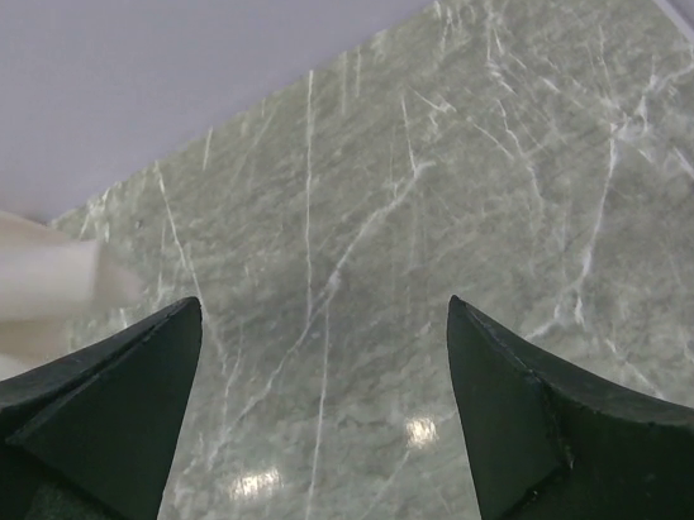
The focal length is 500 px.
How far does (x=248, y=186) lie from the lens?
1.884 feet

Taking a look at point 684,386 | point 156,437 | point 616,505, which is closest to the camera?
point 616,505

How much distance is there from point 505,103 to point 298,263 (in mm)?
257

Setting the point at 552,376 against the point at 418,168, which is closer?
the point at 552,376

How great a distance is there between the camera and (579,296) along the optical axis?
0.392 metres

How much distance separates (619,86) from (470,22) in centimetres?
17.3

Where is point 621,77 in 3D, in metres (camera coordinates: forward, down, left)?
(0.437, -0.162, -0.243)

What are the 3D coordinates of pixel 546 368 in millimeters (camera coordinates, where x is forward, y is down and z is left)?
(92, 20, -37)

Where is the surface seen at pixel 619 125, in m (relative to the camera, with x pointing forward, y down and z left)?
(0.424, -0.115, -0.233)

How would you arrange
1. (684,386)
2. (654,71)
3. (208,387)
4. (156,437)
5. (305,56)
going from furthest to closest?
(305,56), (208,387), (654,71), (684,386), (156,437)

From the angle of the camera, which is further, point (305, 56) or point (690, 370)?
point (305, 56)

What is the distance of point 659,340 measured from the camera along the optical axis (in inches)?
14.21

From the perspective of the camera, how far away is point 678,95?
0.412 meters

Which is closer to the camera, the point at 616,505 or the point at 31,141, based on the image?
the point at 616,505

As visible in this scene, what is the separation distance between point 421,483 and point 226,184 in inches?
15.30

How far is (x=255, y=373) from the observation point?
488mm

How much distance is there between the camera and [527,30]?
49.1 cm

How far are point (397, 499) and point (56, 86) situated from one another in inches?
21.31

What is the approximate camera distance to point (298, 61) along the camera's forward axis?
585 mm

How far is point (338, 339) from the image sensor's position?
0.464m

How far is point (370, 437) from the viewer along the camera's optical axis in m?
0.423

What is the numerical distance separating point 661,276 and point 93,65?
0.574 m

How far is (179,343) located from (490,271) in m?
0.341
